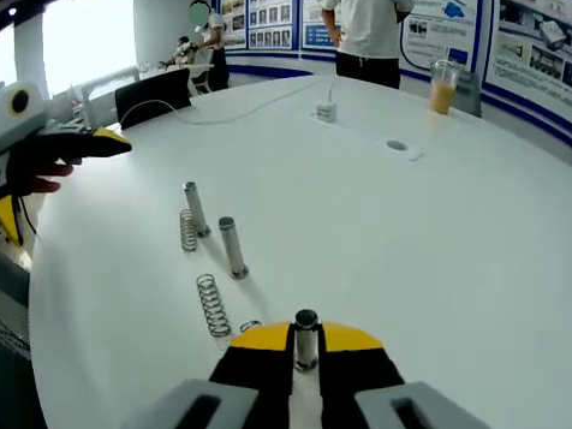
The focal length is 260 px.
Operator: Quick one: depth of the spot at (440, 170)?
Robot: 13.7 inches from the camera.
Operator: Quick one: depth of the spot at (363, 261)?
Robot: 8.6 inches from the camera.
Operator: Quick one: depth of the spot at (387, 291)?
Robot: 7.5 inches from the camera.
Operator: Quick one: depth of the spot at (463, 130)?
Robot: 20.8 inches from the camera.
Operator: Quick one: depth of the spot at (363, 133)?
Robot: 18.1 inches from the camera.
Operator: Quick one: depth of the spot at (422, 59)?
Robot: 63.3 inches from the camera.
